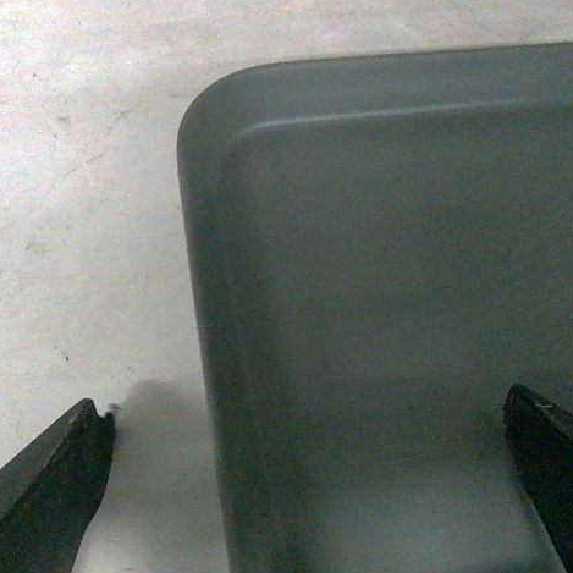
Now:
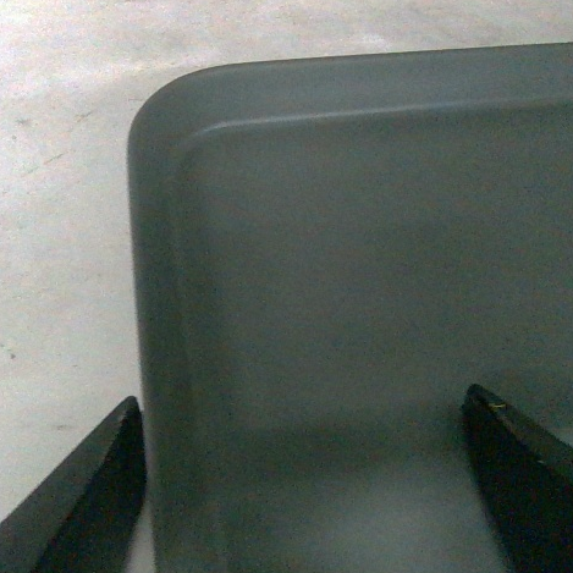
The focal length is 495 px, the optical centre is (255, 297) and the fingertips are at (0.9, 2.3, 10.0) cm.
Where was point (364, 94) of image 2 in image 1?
[401, 93]
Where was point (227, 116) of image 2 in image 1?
[272, 115]
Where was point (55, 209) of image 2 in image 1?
[100, 210]
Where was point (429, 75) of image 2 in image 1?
[459, 74]
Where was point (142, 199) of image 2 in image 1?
[193, 199]
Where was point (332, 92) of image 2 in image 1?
[372, 91]
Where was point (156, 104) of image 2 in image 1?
[203, 103]
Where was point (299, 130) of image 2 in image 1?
[344, 130]
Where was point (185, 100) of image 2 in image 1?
[230, 99]
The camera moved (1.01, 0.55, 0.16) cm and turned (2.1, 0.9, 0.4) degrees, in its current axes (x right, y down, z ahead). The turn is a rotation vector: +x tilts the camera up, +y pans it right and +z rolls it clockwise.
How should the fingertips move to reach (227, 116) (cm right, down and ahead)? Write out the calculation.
In image 1: (272, 115)
Lens distortion: small
Corrected for the turn = (272, 115) rotated by (-2.1, -0.9, -0.4) degrees = (263, 135)
Disparity in x = 263 - 227 = 36 px
Pixels from centre = 263 - 255 = 8 px
Depth = (focal length * move right - pixels from centre * move ahead) / disparity = (495 * 1.01 - 8 * 0.16) / 36 = (499.95 - 1.28) / 36 = 498.67 / 36 = 13.9 cm
Right of the camera = (x - centre x) * depth / focal length = (227 - 255) * 13.9 / 495 = -0.8 cm
Down from the camera = (y - centre y) * depth / focal length = (116 - 297) * 13.9 / 495 = -5.1 cm
Offset = (right, down, depth) - fingertips = (-0.8, -5.1, 13.9) - (0.9, 2.3, 10.0) = (-1.7, -7.4, 3.9) cm
Between the fingers? no
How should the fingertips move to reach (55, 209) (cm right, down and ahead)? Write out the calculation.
In image 1: (100, 210)
Lens distortion: small
Corrected for the turn = (100, 210) rotated by (-2.1, -0.9, -0.4) degrees = (92, 229)
Disparity in x = 92 - 55 = 37 px
Pixels from centre = 92 - 255 = -163 px
Depth = (focal length * move right - pixels from centre * move ahead) / disparity = (495 * 1.01 - (-163) * 0.16) / 37 = (499.95 - (-26.08)) / 37 = 526.03 / 37 = 14.2 cm
Right of the camera = (x - centre x) * depth / focal length = (55 - 255) * 14.2 / 495 = -5.7 cm
Down from the camera = (y - centre y) * depth / focal length = (209 - 297) * 14.2 / 495 = -2.5 cm
Offset = (right, down, depth) - fingertips = (-5.7, -2.5, 14.2) - (0.9, 2.3, 10.0) = (-6.6, -4.8, 4.2) cm
Between the fingers? no
